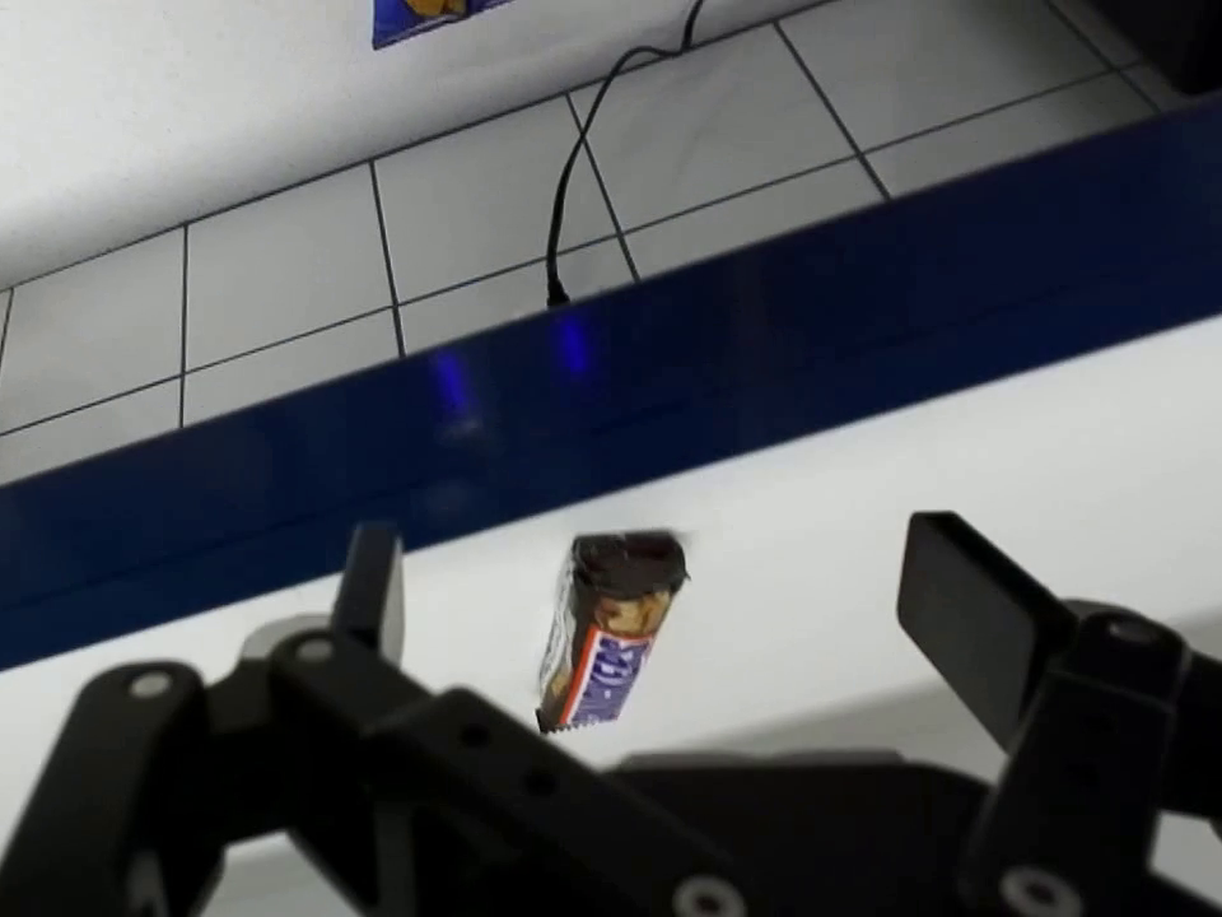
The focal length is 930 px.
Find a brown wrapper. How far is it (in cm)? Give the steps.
Position in the image: (607, 629)
Edges: (553, 620), (655, 641)
Apparent size = sqrt((655 - 553)^2 + (641 - 620)^2) = 104 px
Physical size: about 3.3 cm
Depth = focal length * physical size / apparent size = 930 * 3.3 / 104 = 29.5 cm
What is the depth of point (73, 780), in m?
0.090
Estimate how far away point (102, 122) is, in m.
0.848
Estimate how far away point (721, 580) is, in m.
0.308
